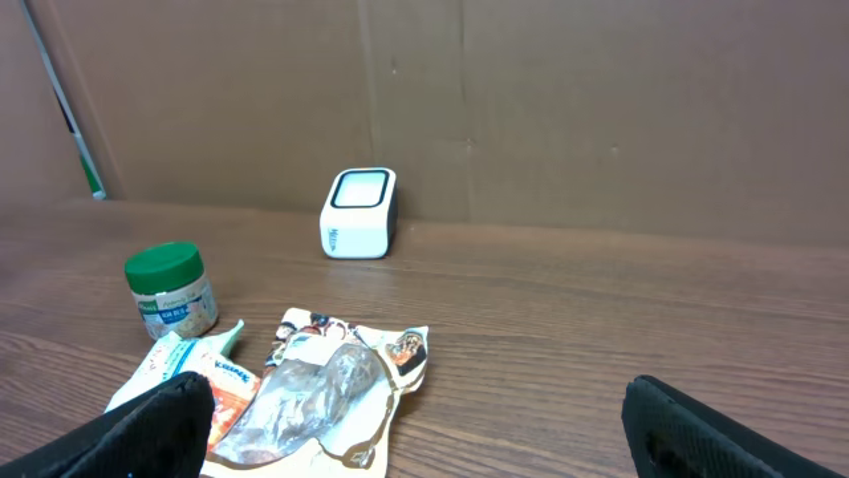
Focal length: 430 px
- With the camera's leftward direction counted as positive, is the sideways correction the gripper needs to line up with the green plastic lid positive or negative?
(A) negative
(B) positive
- B
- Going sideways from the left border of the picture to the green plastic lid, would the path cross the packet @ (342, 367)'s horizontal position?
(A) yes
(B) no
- B
